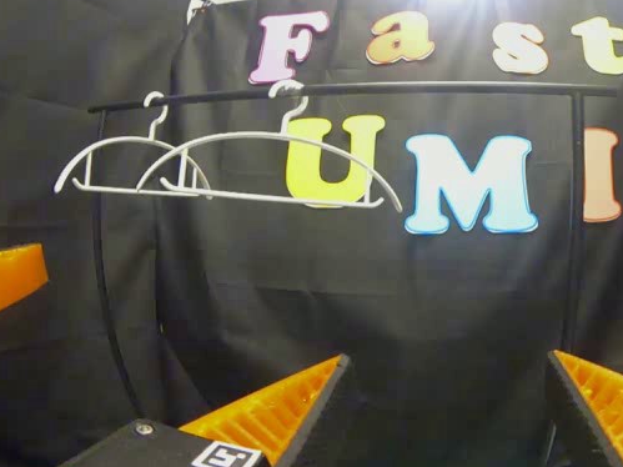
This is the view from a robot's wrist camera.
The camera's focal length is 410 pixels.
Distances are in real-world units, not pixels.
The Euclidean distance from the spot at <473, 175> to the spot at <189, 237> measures 858 mm.
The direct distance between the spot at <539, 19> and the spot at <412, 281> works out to 1030 mm.
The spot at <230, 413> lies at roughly 112 mm from the camera.
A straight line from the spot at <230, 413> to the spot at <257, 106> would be 1238 mm long.
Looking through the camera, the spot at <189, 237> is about 1201 mm away.
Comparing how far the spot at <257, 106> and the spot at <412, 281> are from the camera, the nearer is the spot at <412, 281>.
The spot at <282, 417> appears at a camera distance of 118 mm.
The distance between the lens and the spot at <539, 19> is 954 mm.
